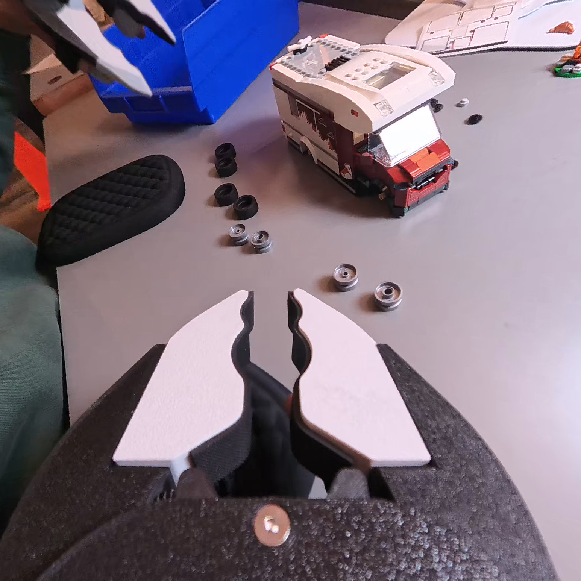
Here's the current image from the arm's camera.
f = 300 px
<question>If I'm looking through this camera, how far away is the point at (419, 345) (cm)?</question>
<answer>19.2 cm</answer>
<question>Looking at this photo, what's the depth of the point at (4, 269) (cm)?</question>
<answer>26.5 cm</answer>
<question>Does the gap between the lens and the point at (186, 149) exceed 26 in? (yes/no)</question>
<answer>No</answer>
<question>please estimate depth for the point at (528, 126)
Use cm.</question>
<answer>28.3 cm</answer>
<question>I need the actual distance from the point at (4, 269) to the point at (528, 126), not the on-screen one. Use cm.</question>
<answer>48.0 cm</answer>
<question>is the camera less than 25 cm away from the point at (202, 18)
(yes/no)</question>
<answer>No</answer>
